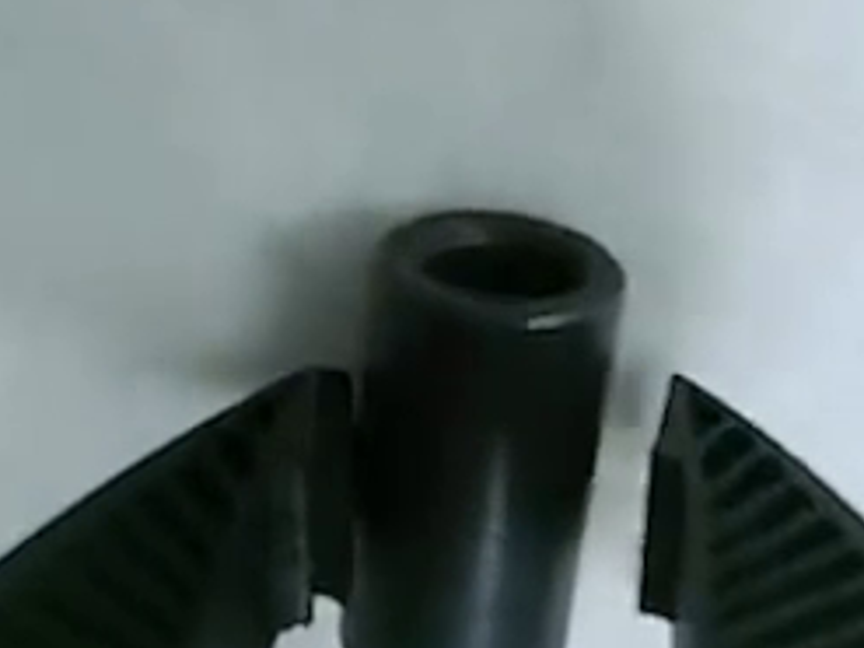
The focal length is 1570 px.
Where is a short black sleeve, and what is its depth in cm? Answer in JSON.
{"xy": [484, 380], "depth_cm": 12.4}
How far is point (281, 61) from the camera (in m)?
0.137
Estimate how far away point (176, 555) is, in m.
0.110
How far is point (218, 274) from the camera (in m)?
0.145
